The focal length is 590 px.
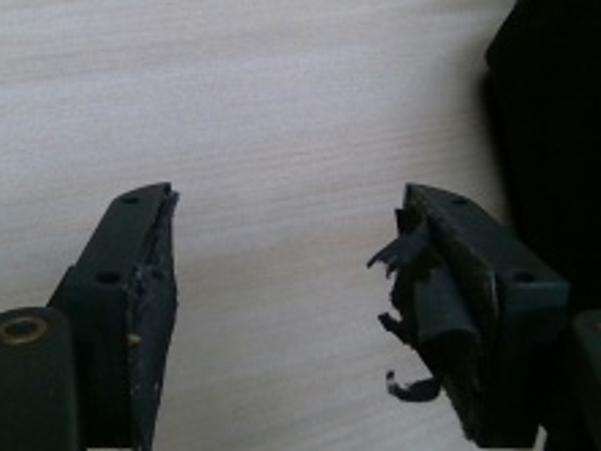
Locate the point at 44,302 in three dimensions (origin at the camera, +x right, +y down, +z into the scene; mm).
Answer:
(-60, 18, 132)

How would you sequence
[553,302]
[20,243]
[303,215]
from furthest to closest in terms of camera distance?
1. [303,215]
2. [20,243]
3. [553,302]

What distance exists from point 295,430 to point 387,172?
0.242 feet

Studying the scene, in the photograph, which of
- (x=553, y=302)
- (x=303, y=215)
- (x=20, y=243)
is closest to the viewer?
(x=553, y=302)

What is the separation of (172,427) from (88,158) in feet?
0.223

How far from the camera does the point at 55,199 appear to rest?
5.45 inches

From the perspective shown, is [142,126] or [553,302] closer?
[553,302]

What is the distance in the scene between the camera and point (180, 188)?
0.489 feet

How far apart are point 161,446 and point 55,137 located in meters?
0.079

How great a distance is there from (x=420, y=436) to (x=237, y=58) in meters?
0.111

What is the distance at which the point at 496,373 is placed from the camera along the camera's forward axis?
0.260ft

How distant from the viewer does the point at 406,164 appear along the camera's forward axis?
0.172m

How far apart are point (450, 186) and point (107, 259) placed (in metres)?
0.119

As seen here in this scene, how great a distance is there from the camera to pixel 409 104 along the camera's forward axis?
17.7 centimetres

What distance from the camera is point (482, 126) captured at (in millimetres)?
184

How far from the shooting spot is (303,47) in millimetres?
170

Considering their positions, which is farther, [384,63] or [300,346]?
[384,63]

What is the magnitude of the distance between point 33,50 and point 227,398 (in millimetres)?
101

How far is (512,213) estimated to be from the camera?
0.179 metres

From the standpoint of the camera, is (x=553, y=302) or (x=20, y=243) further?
(x=20, y=243)

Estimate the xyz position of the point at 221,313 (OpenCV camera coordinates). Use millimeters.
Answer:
(-20, 22, 145)

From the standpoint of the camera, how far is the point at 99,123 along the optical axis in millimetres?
146

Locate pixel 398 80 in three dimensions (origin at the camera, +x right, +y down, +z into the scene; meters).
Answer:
(0.028, -0.043, 0.178)
